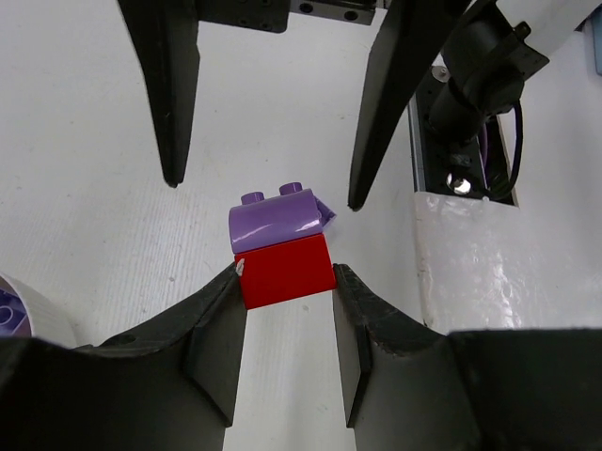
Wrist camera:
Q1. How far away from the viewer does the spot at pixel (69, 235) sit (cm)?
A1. 33.1

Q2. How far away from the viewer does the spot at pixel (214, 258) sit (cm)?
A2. 34.5

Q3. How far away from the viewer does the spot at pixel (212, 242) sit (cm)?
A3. 35.1

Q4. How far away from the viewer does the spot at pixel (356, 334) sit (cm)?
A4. 7.8

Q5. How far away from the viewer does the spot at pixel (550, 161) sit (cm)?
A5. 46.7

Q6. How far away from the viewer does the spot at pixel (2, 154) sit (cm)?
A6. 35.2

